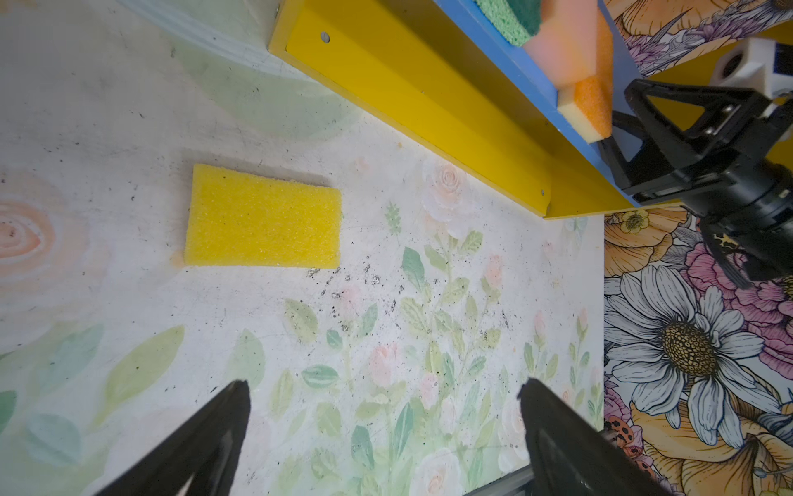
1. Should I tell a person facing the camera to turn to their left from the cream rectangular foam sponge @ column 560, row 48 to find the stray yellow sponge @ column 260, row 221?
no
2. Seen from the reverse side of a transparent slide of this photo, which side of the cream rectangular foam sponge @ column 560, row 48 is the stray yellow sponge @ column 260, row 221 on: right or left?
right
